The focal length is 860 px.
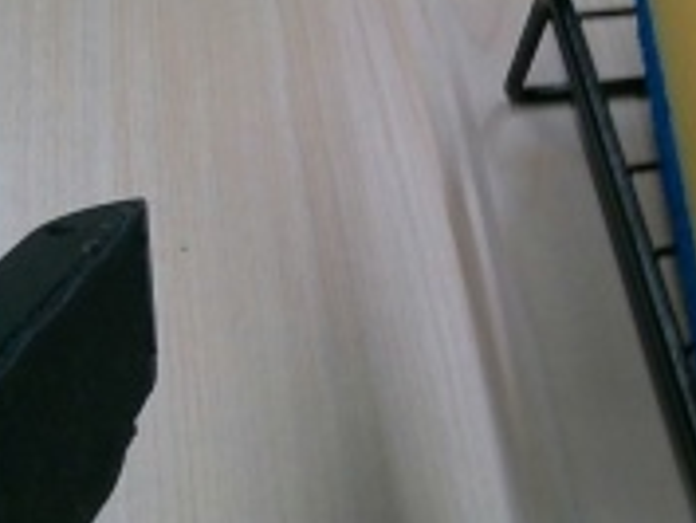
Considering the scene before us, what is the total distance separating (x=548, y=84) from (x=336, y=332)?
8.0 cm

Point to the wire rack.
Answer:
[627,226]

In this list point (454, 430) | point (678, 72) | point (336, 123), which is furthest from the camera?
point (336, 123)

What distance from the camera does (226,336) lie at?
0.575ft

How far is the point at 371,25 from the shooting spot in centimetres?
20.4

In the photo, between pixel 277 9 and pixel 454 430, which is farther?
pixel 277 9

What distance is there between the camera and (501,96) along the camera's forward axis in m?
0.199

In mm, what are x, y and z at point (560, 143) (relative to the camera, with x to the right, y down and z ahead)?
(50, -28, 196)

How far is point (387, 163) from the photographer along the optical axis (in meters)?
0.191

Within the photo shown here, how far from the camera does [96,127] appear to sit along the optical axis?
0.189 meters

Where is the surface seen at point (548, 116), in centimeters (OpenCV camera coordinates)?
(4.8, -3.5, 19.8)

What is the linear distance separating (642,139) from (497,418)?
0.076m

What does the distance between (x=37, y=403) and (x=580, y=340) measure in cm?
13.1

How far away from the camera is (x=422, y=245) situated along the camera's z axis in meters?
0.185

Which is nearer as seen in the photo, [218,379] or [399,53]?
[218,379]

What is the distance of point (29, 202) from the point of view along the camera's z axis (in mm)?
182

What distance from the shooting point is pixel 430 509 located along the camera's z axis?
0.545 ft

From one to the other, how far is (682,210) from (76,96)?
13.0 centimetres
